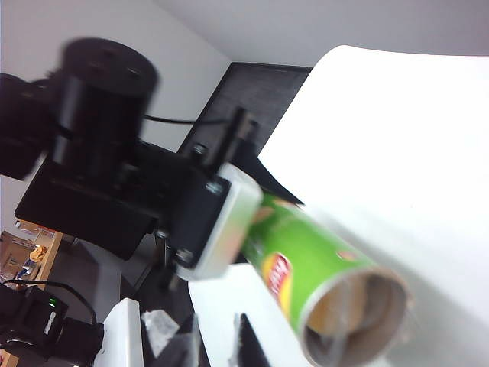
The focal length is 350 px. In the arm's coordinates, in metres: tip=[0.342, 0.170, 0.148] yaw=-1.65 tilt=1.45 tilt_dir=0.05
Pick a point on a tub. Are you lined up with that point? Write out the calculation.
Tub: pixel (306, 256)
Spot straight below the gripper: below the image
Offset right in the image ≈ -0.037 m
Offset up in the image ≈ 0.084 m
Image right, in the arm's axes = (cos(yaw), sin(yaw)) = (cos(-1.65), sin(-1.65)) = (-0.079, -0.997)
Image up, in the arm's axes = (-sin(yaw), cos(yaw)) = (0.997, -0.079)
Move = offset right × image right + offset up × image up = -0.037 × (-0.079, -0.997) + 0.084 × (0.997, -0.079) = (0.087, 0.030) m
Goal = tip + move = (0.342, 0.170) + (0.087, 0.030) = (0.429, 0.200) m
Length of the move = √(0.087² + 0.030²) = 0.092 m
Lined up (within 0.02 m)? 0.092 ≥ 0.02, so no
